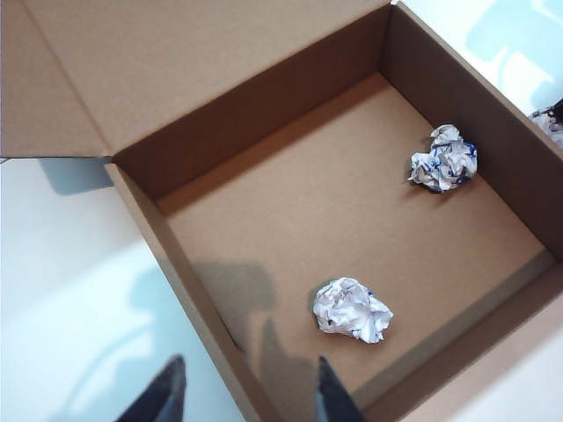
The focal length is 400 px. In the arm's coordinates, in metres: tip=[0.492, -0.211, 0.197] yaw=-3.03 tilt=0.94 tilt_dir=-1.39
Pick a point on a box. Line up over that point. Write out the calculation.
Box: pixel (260, 127)
Where the gripper would land: (293, 388)
Offset right in the image ≈ -0.024 m
Offset up in the image ≈ 0.163 m
Image right, in the arm's axes = (cos(yaw), sin(yaw)) = (cos(-3.03), sin(-3.03)) = (-0.994, -0.111)
Image up, in the arm's axes = (-sin(yaw), cos(yaw)) = (0.111, -0.994)
Move = offset right × image right + offset up × image up = -0.024 × (-0.994, -0.111) + 0.163 × (0.111, -0.994) = (0.042, -0.159) m
Goal = tip + move = (0.492, -0.211) + (0.042, -0.159) = (0.534, -0.370) m
Distance to move = √(0.042² + (-0.159)²) = 0.164 m
Lined up to begin with (within 0.02 m)? 0.164 ≥ 0.02, so no
